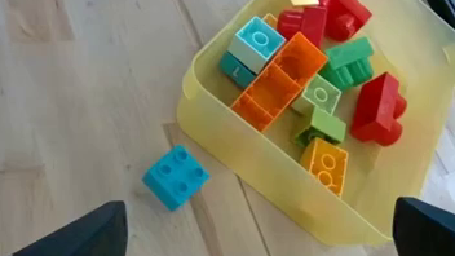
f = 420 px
**Which is nearer to bumping into the top border of the picture: the teal block @ (x=234, y=69) or the blue block @ (x=176, y=177)?**
The teal block.

**Looking at this photo, which side of the blue block @ (x=176, y=177) holds the green block @ (x=319, y=126), left or right?**
Right.

**To pass between the blue block @ (x=176, y=177) and the green block @ (x=319, y=126) without going around either, which side of the blue block @ (x=176, y=177) should the fingers skim past, right or left?**
Right.

**Would someone who claims the yellow bin @ (x=418, y=44) lies right of the image centre be mistaken?**
No.

